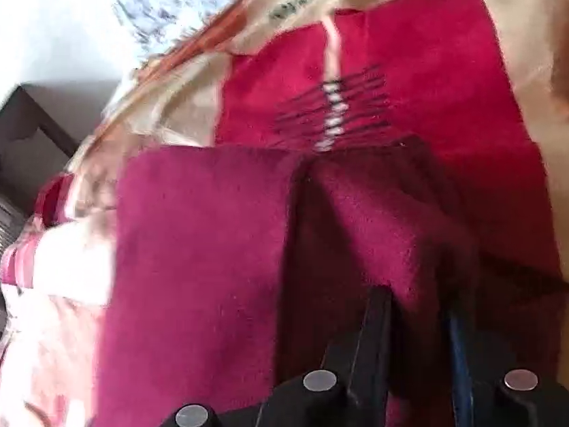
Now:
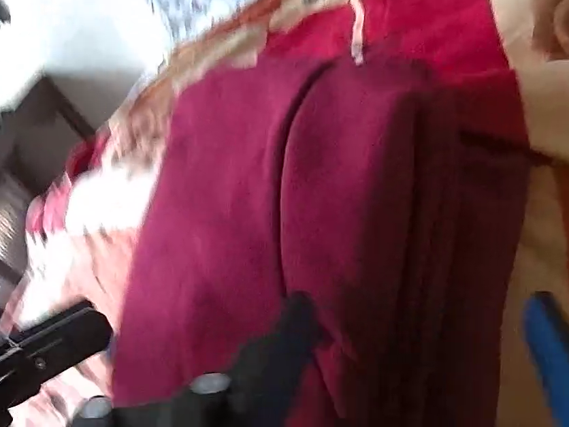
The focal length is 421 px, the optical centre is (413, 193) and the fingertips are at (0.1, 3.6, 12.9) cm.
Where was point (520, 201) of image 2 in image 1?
[552, 349]
